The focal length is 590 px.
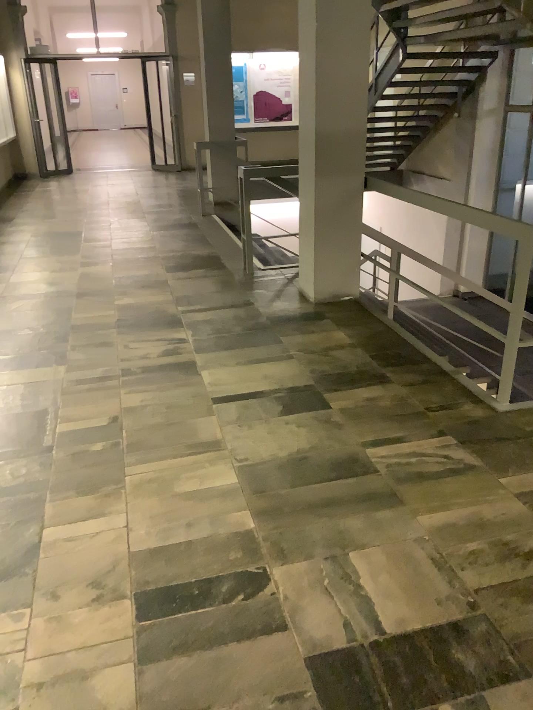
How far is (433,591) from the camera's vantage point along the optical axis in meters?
1.86

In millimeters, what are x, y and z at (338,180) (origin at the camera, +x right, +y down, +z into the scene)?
(518, -1180, 4176)

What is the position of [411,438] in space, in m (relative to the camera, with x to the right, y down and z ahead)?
(0.66, 0.42, 2.70)

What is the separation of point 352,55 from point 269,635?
356 cm

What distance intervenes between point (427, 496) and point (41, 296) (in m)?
3.54

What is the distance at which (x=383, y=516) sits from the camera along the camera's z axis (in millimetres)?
2199

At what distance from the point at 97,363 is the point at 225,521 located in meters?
1.67

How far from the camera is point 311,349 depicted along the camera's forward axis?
3660 millimetres

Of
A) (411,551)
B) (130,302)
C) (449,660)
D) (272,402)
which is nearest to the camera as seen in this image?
(449,660)

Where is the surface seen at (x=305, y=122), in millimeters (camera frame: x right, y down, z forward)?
(272, -1529, 4012)

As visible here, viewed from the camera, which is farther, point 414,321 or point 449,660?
point 414,321

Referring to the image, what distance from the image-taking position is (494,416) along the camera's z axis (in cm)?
285

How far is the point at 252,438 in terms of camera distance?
2.73 m

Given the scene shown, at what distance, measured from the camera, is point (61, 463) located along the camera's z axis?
8.46ft

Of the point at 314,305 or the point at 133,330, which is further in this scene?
the point at 314,305

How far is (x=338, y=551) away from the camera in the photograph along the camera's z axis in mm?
2029

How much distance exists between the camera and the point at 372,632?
172 centimetres

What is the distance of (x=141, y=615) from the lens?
1802 mm

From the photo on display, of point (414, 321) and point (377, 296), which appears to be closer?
point (414, 321)

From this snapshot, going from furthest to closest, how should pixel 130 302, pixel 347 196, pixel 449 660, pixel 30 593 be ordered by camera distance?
pixel 130 302 > pixel 347 196 > pixel 30 593 > pixel 449 660

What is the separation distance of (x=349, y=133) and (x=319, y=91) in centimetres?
36

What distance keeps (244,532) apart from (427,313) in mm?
2112

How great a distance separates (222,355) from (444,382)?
1305 millimetres
